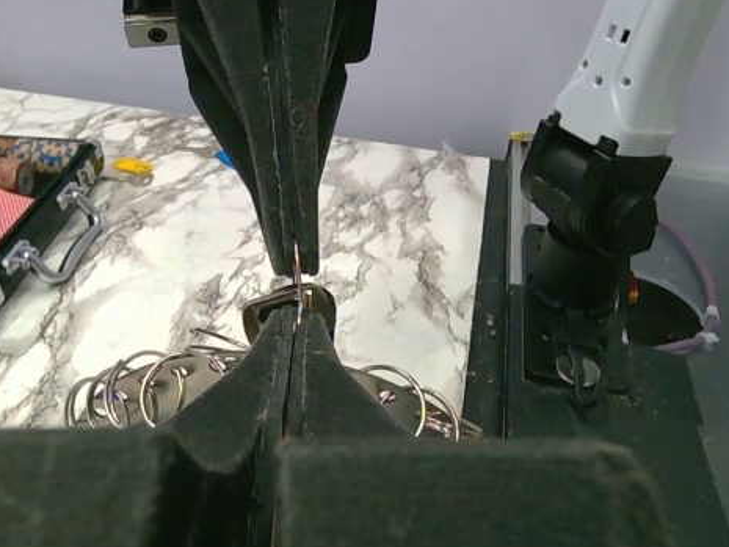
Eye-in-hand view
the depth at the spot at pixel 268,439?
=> Roughly 7.7cm.
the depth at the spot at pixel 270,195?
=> Roughly 15.1cm.
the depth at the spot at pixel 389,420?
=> Roughly 8.5cm.
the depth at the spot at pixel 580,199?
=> Roughly 40.9cm.
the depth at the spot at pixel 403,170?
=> Roughly 67.6cm.
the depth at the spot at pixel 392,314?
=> Roughly 48.3cm.
